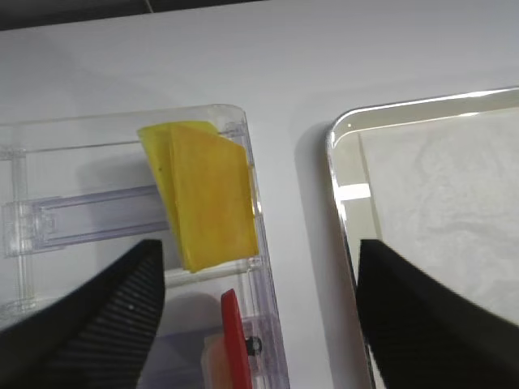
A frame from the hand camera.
The forward distance from the fingertips along the approach axis to the cheese is 4.6 inches.
Horizontally, the cheese is offset from the gripper to the left.
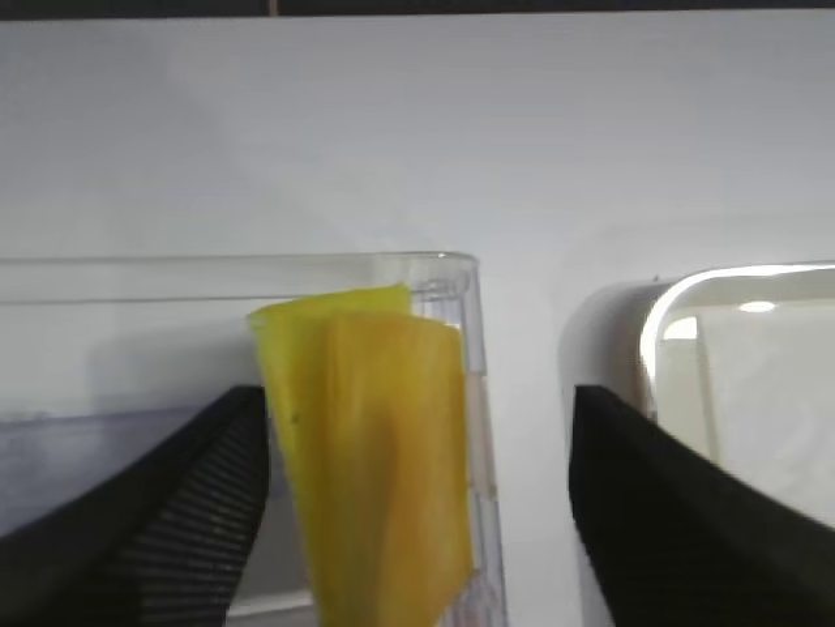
The forward distance from the fingertips along the approach axis to the cheese near (373, 443) is 1.0 inches.
Horizontally, the cheese near (373, 443) is offset from the gripper to the left.
